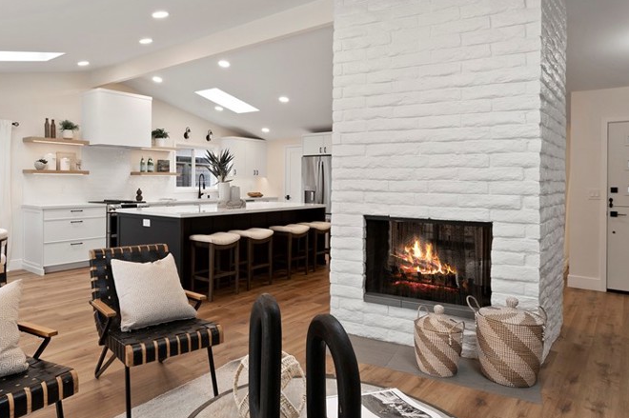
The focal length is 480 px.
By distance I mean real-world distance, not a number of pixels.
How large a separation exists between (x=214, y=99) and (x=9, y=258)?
401cm

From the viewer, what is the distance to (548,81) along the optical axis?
318 cm

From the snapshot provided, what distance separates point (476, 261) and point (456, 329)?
0.55 meters

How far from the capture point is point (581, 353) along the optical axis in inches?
142

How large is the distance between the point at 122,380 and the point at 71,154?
15.8ft

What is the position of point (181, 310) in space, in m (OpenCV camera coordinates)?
(-0.75, 0.57, 2.62)

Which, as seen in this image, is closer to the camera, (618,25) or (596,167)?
(618,25)

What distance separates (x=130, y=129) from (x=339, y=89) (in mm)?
4186

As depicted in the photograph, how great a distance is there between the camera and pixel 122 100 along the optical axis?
6.52 meters

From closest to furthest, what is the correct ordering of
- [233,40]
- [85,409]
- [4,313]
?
[4,313] → [85,409] → [233,40]

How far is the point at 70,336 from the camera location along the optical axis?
339 centimetres

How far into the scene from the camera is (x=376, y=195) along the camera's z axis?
356cm

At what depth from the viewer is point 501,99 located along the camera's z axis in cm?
310

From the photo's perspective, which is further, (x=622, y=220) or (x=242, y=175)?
(x=242, y=175)

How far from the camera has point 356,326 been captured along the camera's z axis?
12.0 ft

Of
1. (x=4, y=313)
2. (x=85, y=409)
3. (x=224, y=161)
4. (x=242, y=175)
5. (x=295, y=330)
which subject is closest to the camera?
(x=4, y=313)

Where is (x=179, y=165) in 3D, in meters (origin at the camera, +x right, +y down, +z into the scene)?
(-2.52, -0.82, 8.56)

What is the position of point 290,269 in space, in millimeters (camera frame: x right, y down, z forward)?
(-324, 737, 5873)

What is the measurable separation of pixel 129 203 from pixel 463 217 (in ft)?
15.7

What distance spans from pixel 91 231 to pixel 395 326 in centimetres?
440

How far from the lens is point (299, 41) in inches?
212

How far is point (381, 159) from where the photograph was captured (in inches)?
139
